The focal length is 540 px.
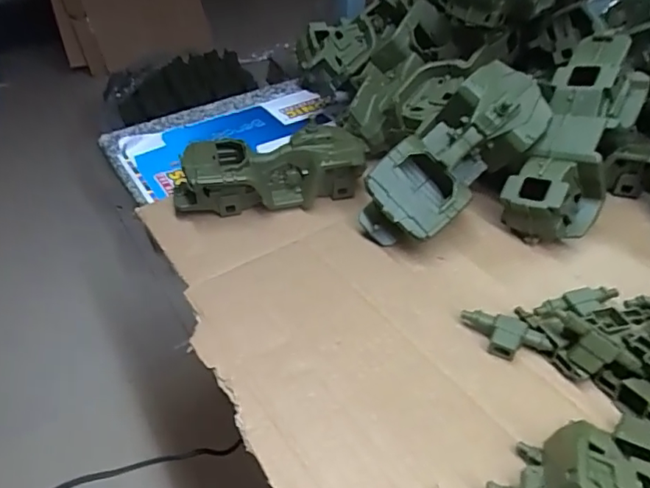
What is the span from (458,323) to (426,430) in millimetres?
95

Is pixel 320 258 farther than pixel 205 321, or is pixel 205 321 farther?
pixel 320 258

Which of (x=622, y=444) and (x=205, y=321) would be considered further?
(x=205, y=321)

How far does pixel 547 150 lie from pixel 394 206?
138 millimetres

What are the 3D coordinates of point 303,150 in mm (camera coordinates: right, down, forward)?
(-21, -88, 512)

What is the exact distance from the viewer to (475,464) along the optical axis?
340 millimetres

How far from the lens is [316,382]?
0.38 meters

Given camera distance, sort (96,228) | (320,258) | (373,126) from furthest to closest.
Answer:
(96,228) → (373,126) → (320,258)

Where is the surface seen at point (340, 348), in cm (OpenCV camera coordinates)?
(1.1, 7.8, 40.6)

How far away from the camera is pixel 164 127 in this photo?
676 mm

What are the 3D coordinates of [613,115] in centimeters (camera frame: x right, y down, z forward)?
(24.1, -10.8, 47.2)

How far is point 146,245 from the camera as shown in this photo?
1625 millimetres

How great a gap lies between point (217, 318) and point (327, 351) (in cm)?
9.5

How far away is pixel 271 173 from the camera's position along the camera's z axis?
524 mm

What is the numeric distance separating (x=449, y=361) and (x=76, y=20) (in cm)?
243.9

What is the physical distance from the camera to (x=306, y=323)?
422 mm

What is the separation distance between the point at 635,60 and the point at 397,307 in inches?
12.61

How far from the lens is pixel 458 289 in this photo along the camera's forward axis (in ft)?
1.48

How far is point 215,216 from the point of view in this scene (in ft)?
1.71

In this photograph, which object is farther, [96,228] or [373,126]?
[96,228]

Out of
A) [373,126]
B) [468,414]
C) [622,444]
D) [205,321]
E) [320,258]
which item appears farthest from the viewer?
[373,126]

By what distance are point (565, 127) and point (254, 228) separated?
0.29 meters

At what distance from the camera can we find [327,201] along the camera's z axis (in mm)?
539
